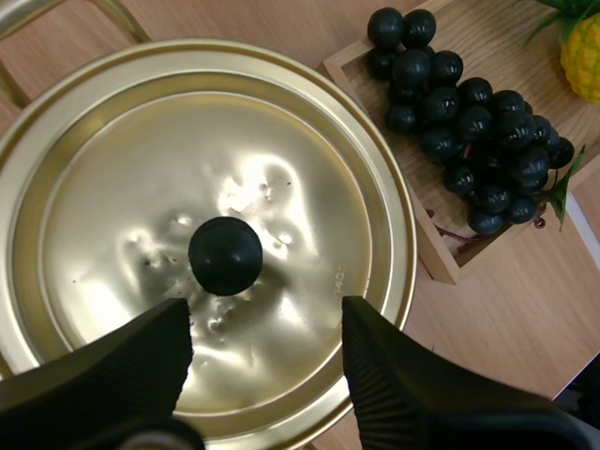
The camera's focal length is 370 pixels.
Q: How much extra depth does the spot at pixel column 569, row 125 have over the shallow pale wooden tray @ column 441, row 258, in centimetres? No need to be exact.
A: 5 centimetres.
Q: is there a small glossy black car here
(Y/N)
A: N.
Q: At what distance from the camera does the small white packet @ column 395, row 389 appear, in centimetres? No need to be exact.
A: There isn't a small white packet in this view.
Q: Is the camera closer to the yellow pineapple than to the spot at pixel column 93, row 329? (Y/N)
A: N.
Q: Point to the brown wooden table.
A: column 506, row 338
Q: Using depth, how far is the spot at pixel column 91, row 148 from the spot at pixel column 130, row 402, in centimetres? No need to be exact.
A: 9 centimetres.
